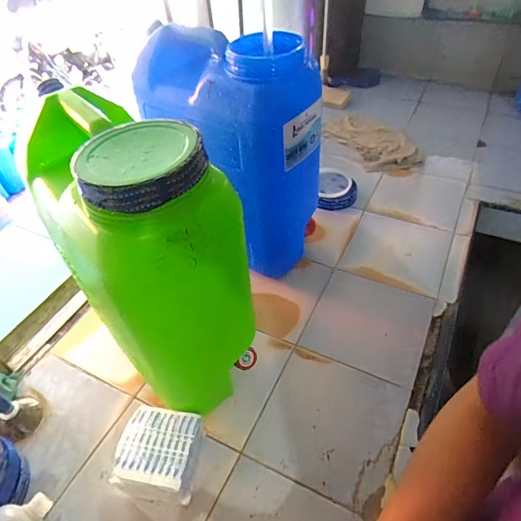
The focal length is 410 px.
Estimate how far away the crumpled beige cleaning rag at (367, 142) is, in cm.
114.3
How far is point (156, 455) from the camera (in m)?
0.538
